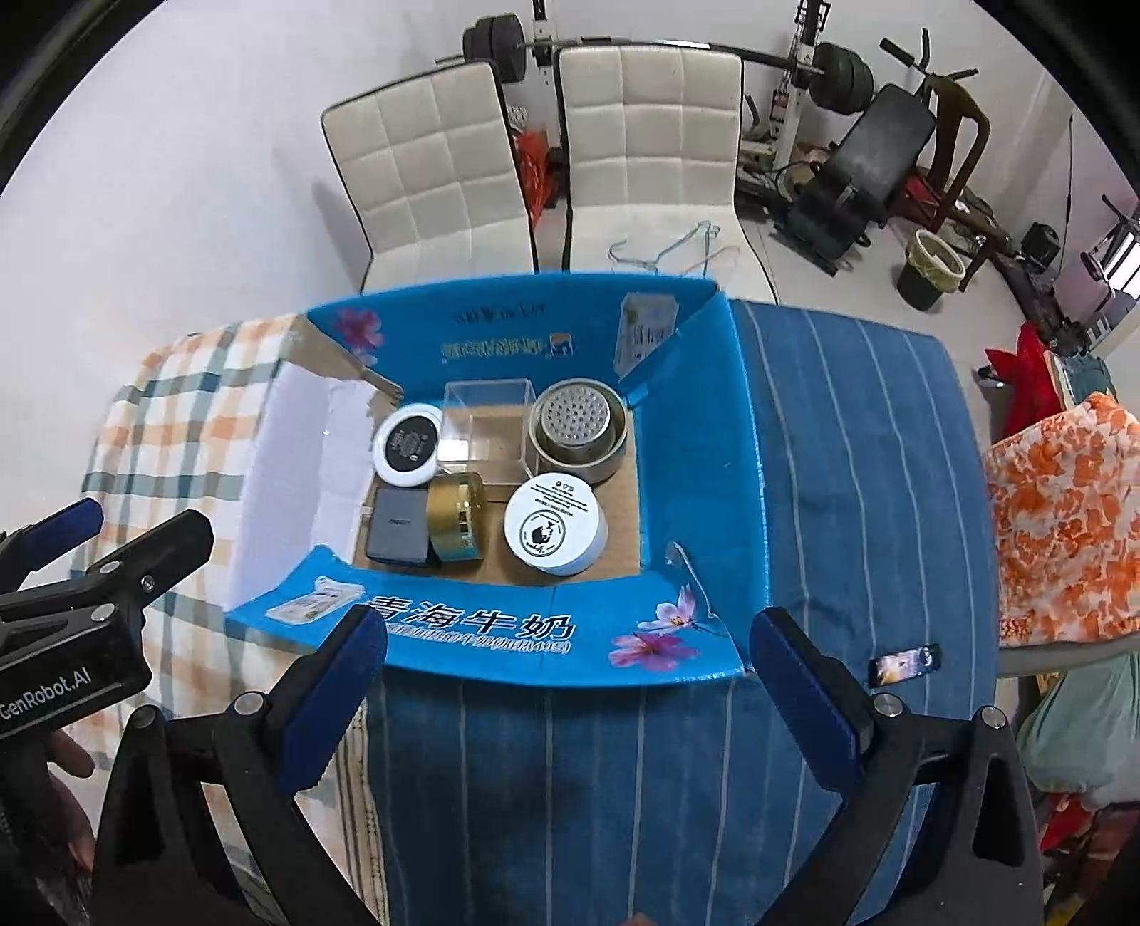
the dark label near x=413, y=439 distance from viewpoint (inches): 13.6
the blue carton near x=659, y=339 ↔ the striped blue cloth near x=678, y=805 distance (inches): 14.2
the dark label near x=413, y=439 grasp width (inches): 2.0
